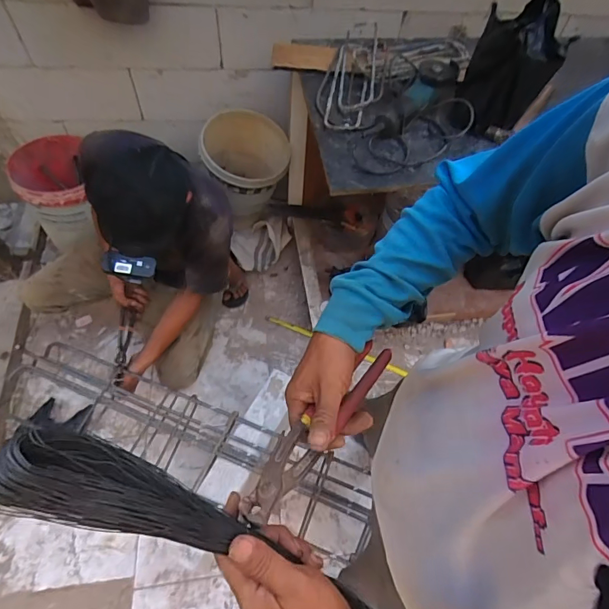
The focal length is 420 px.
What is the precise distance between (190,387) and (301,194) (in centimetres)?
79.1

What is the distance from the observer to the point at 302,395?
417 mm

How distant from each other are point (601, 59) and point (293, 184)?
111.7cm

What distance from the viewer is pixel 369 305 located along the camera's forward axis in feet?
1.413

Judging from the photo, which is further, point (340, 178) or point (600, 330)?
point (340, 178)

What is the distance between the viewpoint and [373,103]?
1.021m

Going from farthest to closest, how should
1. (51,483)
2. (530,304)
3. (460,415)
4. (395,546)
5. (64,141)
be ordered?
(64,141) > (395,546) > (460,415) > (530,304) > (51,483)

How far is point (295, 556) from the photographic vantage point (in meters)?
0.375

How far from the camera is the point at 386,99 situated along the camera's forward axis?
1.041 meters

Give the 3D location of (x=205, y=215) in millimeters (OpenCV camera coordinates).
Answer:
(-250, -229, 1049)

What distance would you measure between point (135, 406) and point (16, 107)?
119.0cm

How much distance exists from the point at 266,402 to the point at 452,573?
2.848ft

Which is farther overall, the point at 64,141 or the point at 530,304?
the point at 64,141

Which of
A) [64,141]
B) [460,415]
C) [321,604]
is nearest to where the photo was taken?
[321,604]

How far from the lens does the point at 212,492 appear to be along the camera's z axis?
3.633ft

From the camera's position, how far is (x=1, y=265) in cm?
150.4

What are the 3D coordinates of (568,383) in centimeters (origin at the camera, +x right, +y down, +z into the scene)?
(16.3, 4.8, 25.6)

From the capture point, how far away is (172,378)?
138.2cm

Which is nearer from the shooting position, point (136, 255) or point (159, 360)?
point (136, 255)

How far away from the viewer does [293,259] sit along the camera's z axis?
5.629 feet

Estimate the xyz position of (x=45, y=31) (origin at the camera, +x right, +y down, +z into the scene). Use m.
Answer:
(-0.835, -0.883, 1.316)

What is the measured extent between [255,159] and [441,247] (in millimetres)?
1399

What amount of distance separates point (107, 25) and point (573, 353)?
5.297 feet
